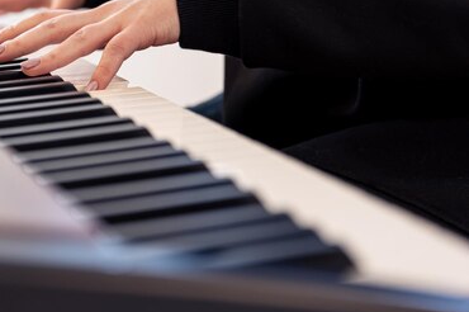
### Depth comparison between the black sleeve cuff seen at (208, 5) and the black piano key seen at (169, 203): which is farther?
the black sleeve cuff

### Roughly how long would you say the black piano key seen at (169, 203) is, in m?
0.10m

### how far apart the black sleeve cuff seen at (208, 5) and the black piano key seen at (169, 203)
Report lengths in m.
0.39m

